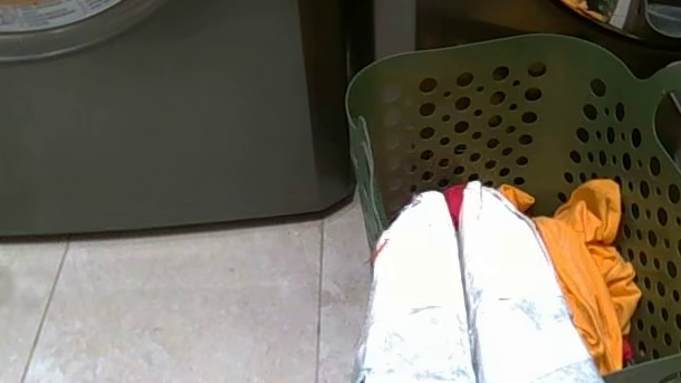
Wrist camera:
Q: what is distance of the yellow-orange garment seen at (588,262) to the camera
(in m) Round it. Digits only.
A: 0.70
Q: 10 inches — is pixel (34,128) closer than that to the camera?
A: no
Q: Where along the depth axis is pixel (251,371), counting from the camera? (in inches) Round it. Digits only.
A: 33
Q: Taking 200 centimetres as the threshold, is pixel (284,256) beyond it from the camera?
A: no
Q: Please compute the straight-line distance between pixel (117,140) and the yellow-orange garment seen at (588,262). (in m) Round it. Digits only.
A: 0.55
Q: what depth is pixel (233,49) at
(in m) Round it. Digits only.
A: 0.79
